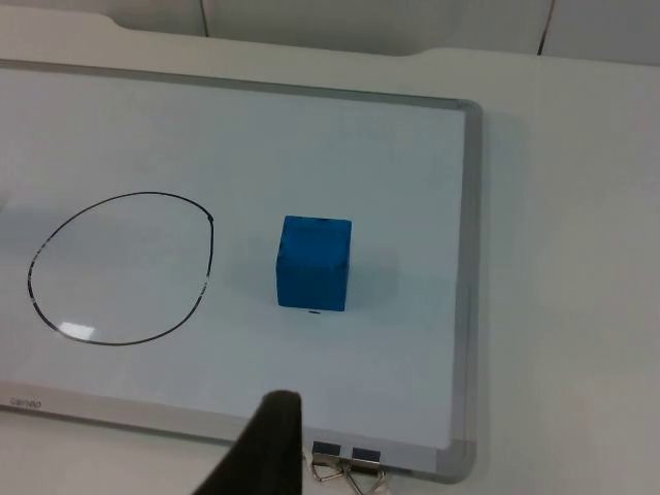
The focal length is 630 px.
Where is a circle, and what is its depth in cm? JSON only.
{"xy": [120, 273], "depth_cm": 49.4}
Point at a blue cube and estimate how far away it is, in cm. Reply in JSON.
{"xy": [315, 244], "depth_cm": 44.2}
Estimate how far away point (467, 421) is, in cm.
41.1
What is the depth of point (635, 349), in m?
0.45
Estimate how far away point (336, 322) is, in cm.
46.1
